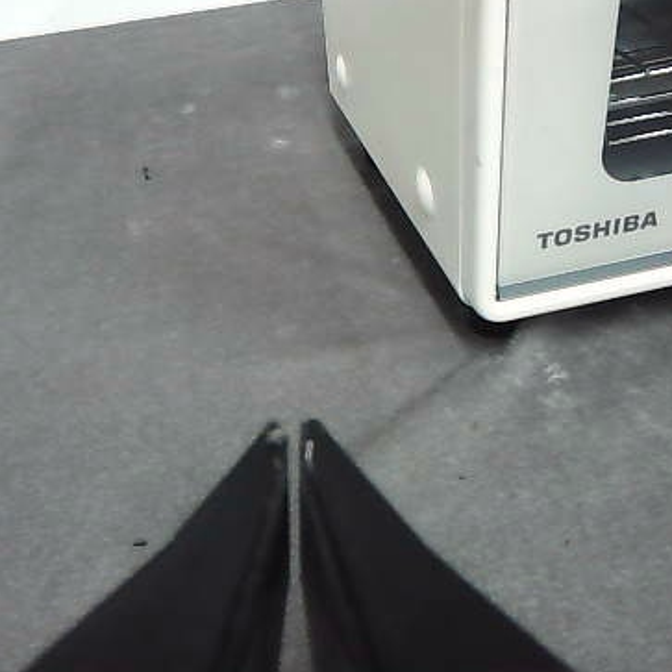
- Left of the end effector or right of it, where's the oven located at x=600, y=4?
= right
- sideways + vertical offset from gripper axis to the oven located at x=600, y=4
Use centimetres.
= right by 8.3, up by 5.3
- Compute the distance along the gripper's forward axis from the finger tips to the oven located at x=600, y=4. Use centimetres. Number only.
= 12.2
